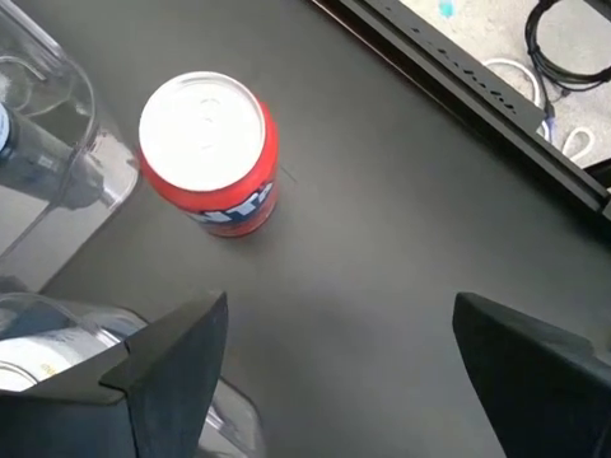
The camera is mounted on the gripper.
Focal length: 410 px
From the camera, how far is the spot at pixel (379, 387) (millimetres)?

291 millimetres

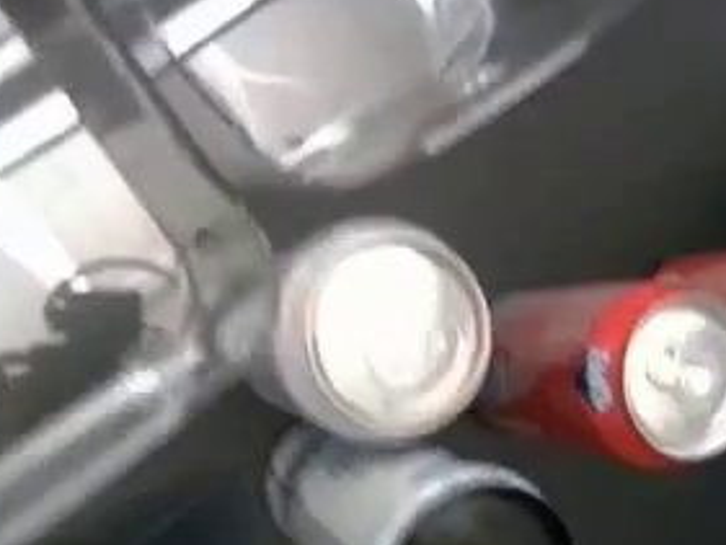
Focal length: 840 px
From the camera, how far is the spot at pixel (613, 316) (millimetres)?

266 millimetres

